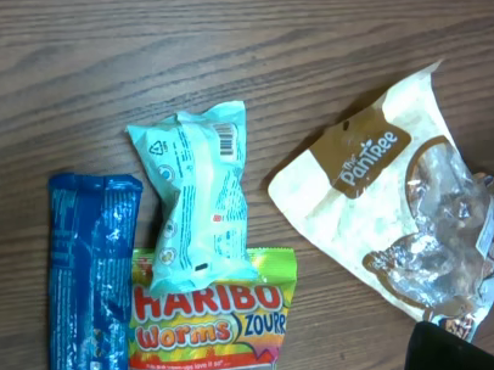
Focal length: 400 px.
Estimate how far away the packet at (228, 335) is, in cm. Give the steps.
Physical span ≈ 10.6 cm
Edge pixels: (130, 335), (284, 335)
Apparent span = 284 − 130 = 154 px
Depth = focal length × physical span / apparent span = 400 × 10.6 / 154 = 27.5 cm
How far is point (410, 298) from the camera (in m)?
0.33
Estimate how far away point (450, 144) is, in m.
0.32
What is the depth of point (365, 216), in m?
0.31
